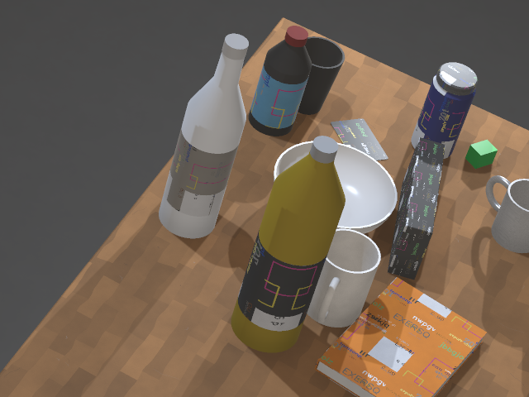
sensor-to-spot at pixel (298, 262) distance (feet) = 8
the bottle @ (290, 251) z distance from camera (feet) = 8
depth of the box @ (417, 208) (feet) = 9
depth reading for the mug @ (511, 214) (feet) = 9
